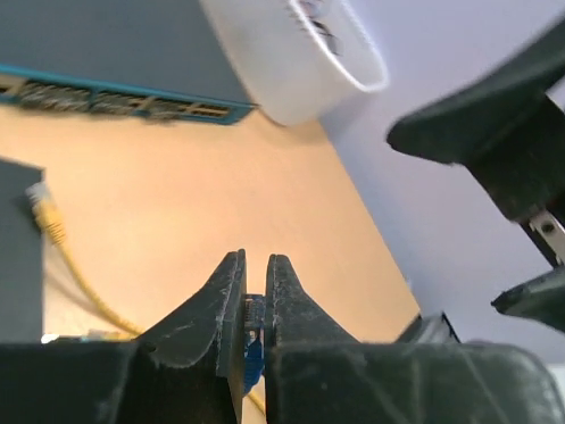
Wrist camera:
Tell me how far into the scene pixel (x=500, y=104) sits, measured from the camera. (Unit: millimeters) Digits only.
199

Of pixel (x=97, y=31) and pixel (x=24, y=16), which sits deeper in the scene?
pixel (x=97, y=31)

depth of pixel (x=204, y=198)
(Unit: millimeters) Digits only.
487

